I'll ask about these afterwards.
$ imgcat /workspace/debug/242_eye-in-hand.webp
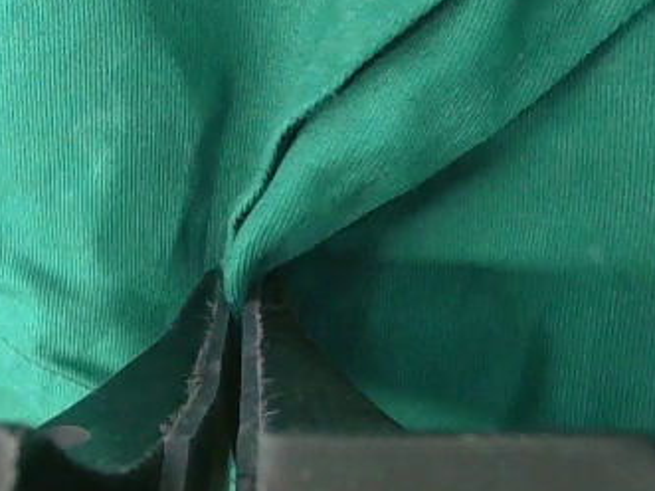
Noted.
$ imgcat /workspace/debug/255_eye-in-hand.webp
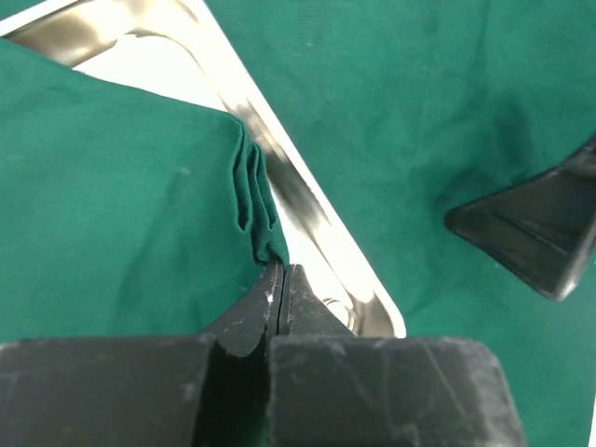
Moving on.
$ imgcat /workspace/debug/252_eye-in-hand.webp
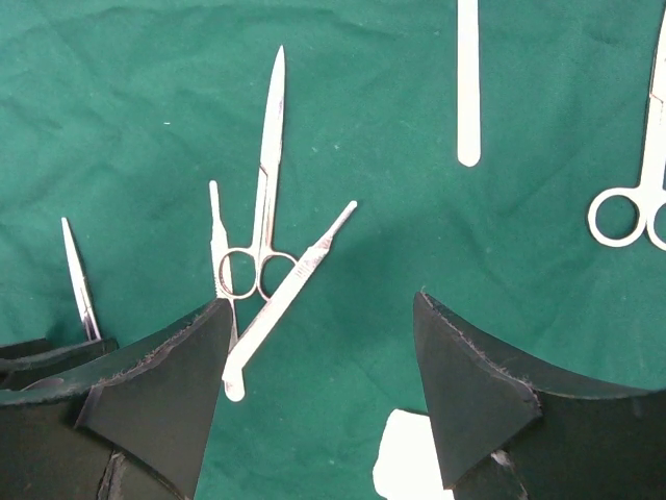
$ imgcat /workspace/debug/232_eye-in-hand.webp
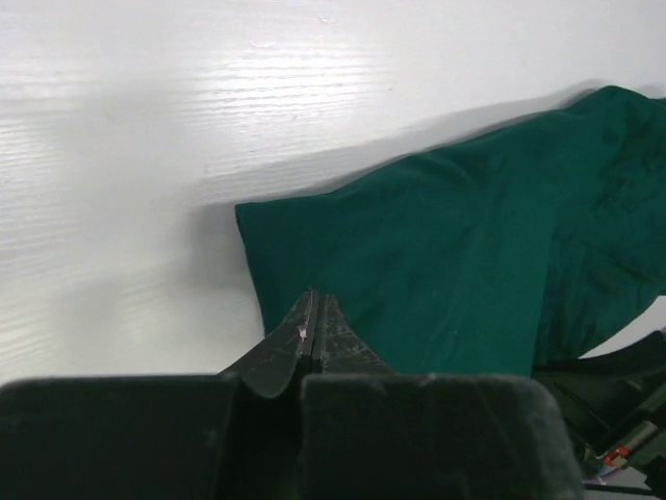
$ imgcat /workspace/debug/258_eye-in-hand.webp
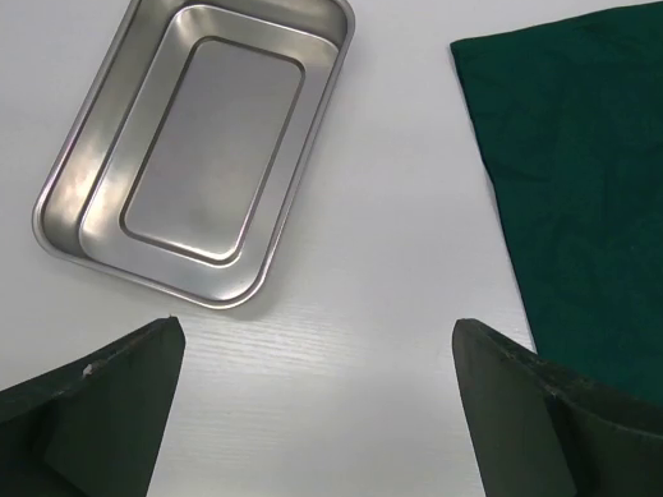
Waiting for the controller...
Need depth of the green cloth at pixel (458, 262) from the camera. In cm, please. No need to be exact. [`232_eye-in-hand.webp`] 26 centimeters.
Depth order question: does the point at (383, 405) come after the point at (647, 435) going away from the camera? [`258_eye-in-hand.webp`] Yes.
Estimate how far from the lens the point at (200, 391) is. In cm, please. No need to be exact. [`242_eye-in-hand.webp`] 9 centimeters.
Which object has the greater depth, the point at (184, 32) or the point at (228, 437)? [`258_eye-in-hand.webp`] The point at (184, 32).
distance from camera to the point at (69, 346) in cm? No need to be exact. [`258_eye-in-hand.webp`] 35 centimeters.
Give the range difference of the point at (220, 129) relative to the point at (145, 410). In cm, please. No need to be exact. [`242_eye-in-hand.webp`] 5 centimeters.
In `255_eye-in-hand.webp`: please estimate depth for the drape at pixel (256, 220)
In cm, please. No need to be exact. 15 centimeters.
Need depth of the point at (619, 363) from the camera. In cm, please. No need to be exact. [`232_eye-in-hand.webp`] 31 centimeters.
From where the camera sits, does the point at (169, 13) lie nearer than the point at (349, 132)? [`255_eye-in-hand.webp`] Yes.
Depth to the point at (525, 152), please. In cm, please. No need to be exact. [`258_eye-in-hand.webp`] 38 centimeters.
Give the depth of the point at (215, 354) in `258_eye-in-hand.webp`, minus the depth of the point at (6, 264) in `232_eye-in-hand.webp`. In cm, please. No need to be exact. 17 centimeters.
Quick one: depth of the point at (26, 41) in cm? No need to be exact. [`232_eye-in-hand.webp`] 16 centimeters.
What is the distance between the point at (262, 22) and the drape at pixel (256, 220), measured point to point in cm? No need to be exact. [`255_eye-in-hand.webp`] 14 centimeters.
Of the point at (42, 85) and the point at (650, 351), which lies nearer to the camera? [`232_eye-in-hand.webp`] The point at (42, 85).
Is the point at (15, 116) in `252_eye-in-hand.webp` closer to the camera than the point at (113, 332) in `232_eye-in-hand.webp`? No.
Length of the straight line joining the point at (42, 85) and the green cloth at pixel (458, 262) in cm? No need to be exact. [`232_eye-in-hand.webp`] 23 centimeters.
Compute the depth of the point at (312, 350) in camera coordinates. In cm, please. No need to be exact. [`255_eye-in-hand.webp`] 3 centimeters.
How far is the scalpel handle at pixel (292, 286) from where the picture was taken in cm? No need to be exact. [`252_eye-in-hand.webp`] 23 centimeters.
